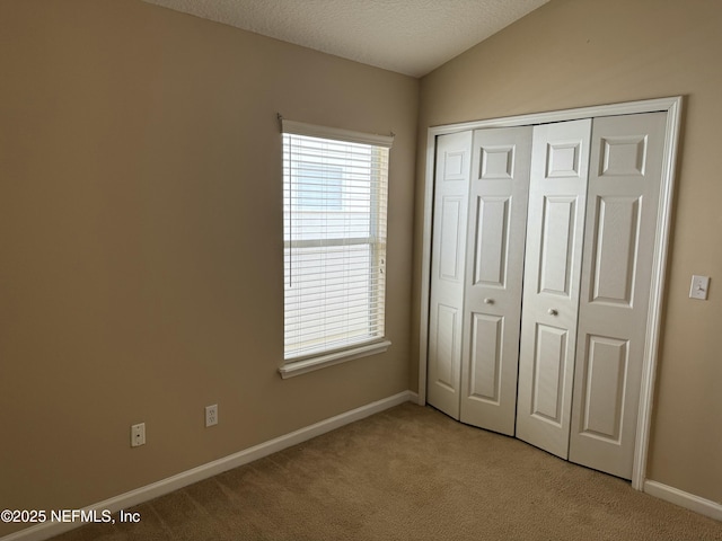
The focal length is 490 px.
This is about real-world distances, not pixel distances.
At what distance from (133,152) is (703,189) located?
262cm

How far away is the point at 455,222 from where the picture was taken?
10.6 feet

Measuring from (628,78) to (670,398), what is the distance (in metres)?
1.62

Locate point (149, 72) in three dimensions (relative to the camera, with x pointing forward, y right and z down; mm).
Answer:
(2170, -945, -885)

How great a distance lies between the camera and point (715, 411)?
231cm

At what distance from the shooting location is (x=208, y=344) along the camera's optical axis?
8.25 ft

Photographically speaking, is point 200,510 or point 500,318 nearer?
point 200,510

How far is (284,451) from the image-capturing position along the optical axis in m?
2.88

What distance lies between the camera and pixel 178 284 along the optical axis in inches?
93.1

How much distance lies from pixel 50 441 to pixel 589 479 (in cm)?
267

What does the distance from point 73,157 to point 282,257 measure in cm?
112

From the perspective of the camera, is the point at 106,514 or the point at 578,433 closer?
the point at 106,514

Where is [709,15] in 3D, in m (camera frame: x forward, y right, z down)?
(2.19, 1.57, -1.15)

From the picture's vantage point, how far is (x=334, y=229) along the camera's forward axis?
9.78 feet

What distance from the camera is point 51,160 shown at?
1.95 metres

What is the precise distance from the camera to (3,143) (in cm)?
184

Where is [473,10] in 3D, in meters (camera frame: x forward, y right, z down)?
(2.61, 0.60, -1.40)

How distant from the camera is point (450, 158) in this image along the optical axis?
3225mm

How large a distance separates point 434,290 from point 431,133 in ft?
3.54

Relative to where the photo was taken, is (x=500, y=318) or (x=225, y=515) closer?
(x=225, y=515)

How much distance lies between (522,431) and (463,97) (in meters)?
2.15
